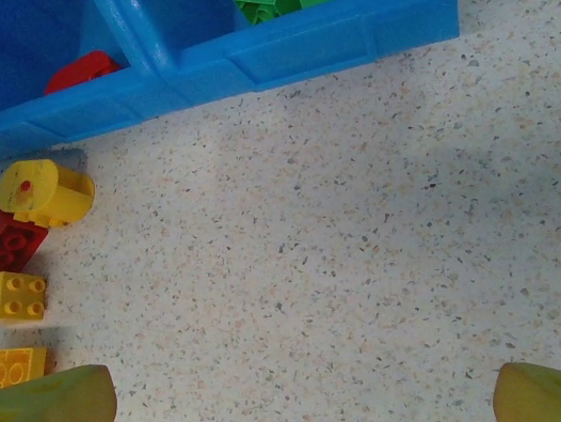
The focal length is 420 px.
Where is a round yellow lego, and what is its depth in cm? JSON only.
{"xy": [47, 194], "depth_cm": 27.9}
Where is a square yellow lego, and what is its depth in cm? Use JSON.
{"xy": [4, 296], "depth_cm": 27.6}
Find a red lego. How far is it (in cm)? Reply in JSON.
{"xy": [95, 65], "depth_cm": 28.5}
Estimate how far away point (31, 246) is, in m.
0.31
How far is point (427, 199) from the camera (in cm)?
21.1
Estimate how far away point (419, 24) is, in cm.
18.8
